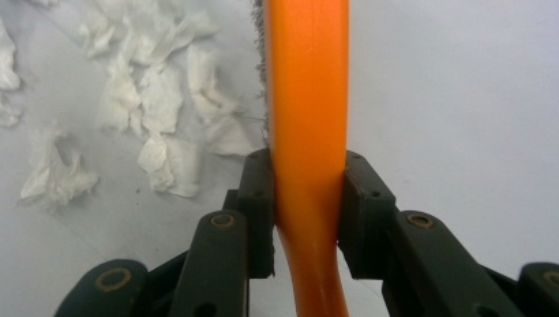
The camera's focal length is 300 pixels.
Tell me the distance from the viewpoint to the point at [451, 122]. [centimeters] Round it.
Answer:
21
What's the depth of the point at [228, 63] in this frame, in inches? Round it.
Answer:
8
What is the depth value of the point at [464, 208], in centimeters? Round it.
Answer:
20
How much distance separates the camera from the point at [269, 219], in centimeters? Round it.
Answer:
8
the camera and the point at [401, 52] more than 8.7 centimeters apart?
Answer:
Yes
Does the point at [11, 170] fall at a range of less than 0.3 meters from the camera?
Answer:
Yes
